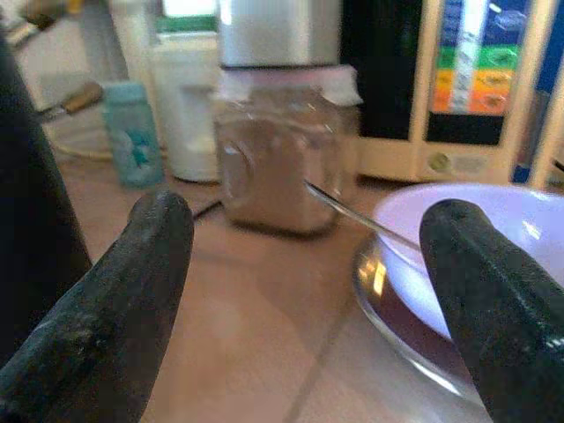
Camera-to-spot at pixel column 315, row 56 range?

Approximately 0.278 meters.

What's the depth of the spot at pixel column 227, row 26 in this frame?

Approximately 0.273 meters.

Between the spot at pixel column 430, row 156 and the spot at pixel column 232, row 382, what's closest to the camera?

The spot at pixel column 232, row 382.

